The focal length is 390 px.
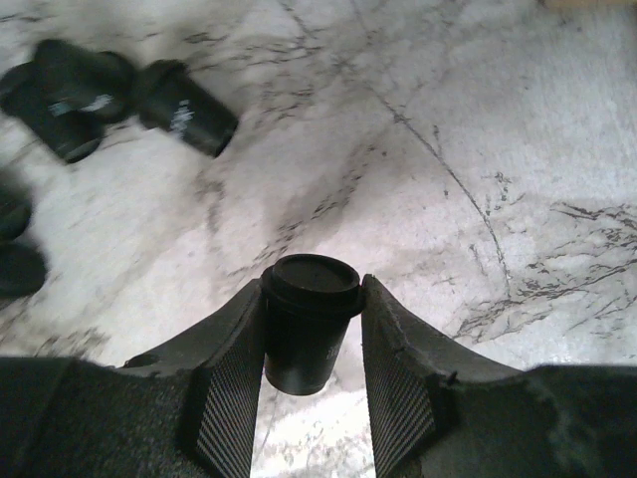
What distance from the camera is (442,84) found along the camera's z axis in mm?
182

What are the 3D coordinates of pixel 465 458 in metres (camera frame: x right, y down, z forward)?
(0.018, 0.027, 0.049)

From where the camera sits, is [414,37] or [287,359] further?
[414,37]

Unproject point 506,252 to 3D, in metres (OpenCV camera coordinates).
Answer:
(0.090, 0.005, 0.189)

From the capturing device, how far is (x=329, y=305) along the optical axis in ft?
0.409

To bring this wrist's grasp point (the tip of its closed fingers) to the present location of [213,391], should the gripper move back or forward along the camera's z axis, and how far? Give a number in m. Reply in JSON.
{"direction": "back", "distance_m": 0.080}

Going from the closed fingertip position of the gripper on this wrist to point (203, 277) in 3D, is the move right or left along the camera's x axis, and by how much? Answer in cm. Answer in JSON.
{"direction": "left", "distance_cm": 6.0}

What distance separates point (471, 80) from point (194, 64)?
0.137 meters

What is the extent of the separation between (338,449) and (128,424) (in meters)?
0.202

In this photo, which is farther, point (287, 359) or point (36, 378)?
point (287, 359)

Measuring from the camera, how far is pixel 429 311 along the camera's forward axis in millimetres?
200

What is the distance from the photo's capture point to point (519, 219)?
18.6cm

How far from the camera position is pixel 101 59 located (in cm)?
18.1

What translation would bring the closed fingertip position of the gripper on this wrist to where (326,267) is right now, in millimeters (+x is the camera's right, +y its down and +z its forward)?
(8, -8, -6)

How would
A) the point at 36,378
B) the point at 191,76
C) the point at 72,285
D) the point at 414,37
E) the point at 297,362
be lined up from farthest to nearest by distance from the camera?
1. the point at 72,285
2. the point at 191,76
3. the point at 414,37
4. the point at 297,362
5. the point at 36,378

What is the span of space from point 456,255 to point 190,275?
143 millimetres

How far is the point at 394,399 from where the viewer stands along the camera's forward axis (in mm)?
76

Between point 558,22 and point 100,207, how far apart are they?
0.249 meters

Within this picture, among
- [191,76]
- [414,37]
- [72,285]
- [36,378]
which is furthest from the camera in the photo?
[72,285]

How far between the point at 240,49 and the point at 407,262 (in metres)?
0.136

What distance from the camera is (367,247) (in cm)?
20.0

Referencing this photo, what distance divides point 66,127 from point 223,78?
82 millimetres

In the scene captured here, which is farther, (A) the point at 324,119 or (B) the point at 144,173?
(B) the point at 144,173

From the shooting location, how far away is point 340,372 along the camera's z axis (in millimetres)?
213

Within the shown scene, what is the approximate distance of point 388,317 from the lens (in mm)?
100

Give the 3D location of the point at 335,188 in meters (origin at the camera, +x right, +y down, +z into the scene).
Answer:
(0.008, -0.027, 0.198)

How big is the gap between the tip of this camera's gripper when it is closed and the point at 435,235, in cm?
8.0
